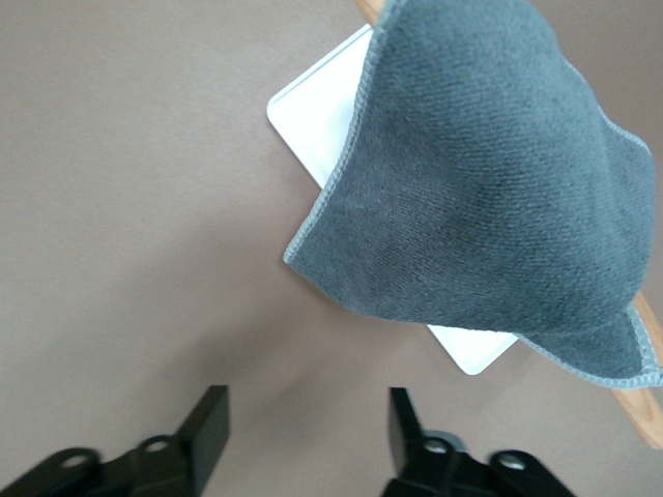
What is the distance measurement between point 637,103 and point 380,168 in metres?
0.262

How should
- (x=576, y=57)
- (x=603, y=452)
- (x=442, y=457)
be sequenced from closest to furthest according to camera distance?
(x=442, y=457), (x=576, y=57), (x=603, y=452)

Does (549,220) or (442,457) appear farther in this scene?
(549,220)

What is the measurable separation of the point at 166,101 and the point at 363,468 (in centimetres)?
28.2

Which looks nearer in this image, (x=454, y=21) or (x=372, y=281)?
(x=454, y=21)

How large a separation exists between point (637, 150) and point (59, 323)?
12.42 inches

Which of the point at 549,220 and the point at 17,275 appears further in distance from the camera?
the point at 17,275

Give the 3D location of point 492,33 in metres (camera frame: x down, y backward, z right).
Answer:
(-0.071, -0.129, 0.051)

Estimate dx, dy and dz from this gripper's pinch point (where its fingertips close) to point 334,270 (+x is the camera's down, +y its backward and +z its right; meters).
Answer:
(-0.052, -0.059, 0.010)

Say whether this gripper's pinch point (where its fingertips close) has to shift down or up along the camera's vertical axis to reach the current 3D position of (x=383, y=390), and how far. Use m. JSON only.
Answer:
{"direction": "down", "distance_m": 0.037}

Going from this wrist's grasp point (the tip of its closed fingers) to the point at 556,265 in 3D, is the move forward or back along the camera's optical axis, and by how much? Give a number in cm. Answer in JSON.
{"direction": "back", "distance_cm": 2.7}

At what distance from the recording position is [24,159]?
223 mm

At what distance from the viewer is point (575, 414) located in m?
0.328

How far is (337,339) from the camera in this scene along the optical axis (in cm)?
27.5

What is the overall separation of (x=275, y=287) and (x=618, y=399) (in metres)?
0.191

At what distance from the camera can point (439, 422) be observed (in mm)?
302

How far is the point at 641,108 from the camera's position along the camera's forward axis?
11.75 inches

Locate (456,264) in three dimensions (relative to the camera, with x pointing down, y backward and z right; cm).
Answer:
(0.5, -15.9, 4.8)

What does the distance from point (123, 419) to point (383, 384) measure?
0.173m

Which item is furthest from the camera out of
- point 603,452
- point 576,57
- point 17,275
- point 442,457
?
point 603,452

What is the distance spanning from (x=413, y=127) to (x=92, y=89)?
0.193 m

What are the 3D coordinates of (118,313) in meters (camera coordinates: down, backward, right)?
(0.037, -0.245, -0.133)

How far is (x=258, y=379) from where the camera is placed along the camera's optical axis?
0.884 ft

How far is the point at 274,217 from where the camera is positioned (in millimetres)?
255

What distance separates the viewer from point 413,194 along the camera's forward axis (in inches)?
6.10

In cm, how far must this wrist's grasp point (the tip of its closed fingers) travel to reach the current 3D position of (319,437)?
13.9

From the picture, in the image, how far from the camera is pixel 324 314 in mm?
270
